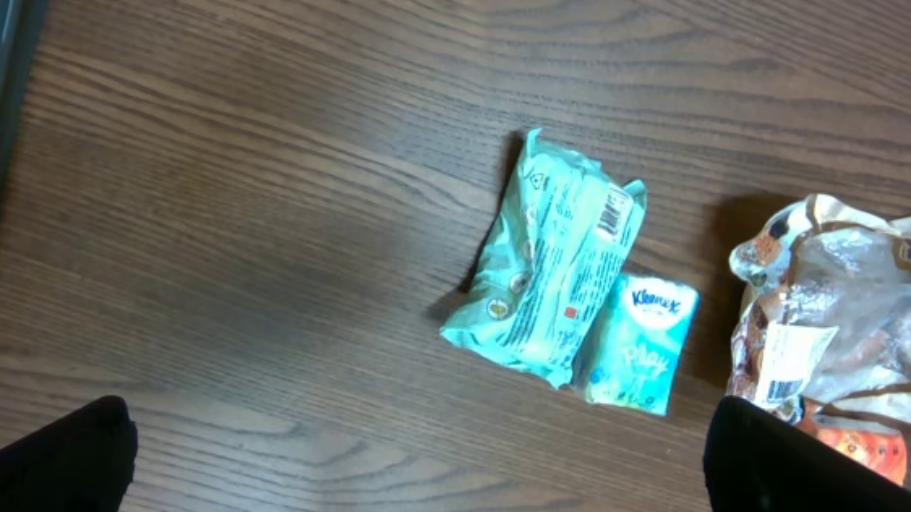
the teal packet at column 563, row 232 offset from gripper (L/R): 9 centimetres to the right
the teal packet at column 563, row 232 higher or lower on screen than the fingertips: higher
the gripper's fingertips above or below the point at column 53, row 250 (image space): below
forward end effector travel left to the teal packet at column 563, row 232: 18 centimetres
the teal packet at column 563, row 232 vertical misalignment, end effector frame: 4 centimetres down
